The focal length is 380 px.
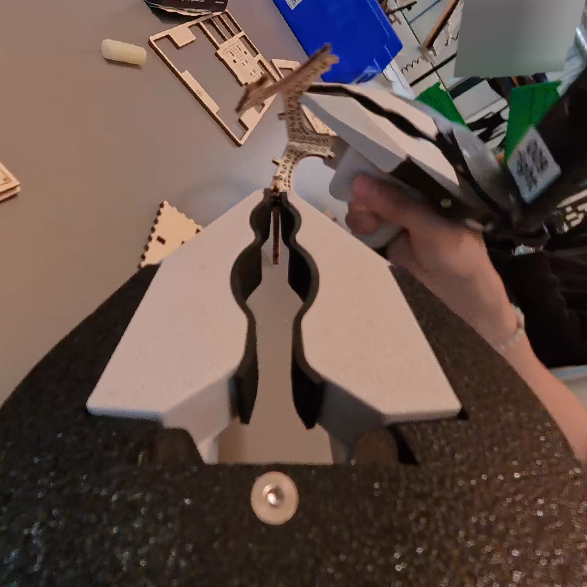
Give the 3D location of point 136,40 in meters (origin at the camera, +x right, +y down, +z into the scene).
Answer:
(-0.098, -0.159, 0.213)

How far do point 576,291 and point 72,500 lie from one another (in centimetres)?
125.3

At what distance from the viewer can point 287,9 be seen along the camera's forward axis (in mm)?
476

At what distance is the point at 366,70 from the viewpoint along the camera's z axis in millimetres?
491

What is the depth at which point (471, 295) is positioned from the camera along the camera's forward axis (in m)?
0.261

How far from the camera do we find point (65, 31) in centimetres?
17.1

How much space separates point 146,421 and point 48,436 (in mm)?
15

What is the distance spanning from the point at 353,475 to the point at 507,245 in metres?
1.038

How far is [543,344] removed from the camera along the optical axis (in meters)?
1.087

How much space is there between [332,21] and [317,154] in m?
0.365

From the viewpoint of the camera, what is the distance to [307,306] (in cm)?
9.3

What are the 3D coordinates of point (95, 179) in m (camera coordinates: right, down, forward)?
(-0.086, -0.051, 0.158)

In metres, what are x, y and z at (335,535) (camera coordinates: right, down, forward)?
(0.005, 0.028, 0.052)

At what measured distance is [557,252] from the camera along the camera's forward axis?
106.4 centimetres

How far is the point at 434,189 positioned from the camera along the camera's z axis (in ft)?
0.682

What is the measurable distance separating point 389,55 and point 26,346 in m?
0.716

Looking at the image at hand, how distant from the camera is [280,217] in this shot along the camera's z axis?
5.37 inches
